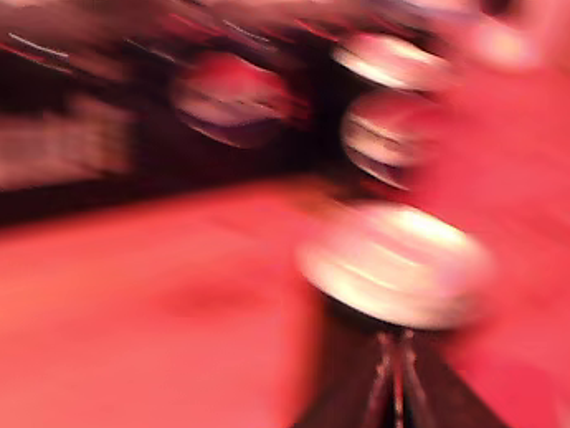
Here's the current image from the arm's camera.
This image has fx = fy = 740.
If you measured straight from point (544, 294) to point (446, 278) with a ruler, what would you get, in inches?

About 9.3 inches, straight-line.

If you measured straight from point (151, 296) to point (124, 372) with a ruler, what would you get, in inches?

About 2.5 inches, straight-line.

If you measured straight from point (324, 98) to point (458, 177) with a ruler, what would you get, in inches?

About 5.3 inches, straight-line.

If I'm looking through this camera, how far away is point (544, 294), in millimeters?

Depth: 451 millimeters.

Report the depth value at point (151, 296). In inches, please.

Around 16.8 inches.

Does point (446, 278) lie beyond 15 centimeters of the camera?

yes

